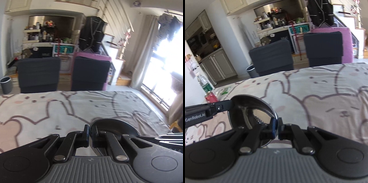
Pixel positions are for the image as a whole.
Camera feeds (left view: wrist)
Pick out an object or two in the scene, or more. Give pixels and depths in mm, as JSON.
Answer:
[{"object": "bowl", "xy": [113, 126], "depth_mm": 184}, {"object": "grey bin", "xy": [5, 84], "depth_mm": 1428}]

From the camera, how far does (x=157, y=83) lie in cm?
245.7

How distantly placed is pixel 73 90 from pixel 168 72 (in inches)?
93.26

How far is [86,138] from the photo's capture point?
9.8 cm

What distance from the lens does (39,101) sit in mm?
486

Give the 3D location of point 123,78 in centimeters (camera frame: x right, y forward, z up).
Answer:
(86.8, 273.0, 36.8)

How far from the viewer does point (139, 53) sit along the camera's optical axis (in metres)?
2.666

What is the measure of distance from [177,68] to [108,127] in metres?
2.548

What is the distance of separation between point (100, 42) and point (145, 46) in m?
1.405

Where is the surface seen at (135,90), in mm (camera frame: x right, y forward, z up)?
(1242, 2783, 62)

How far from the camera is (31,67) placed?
76.5cm

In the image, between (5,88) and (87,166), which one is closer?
(87,166)

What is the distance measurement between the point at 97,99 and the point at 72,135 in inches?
20.53

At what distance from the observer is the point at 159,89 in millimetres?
2369

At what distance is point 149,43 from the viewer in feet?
7.574

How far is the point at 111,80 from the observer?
8.499ft

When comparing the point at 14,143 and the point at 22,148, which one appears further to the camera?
the point at 14,143

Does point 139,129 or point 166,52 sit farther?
point 166,52
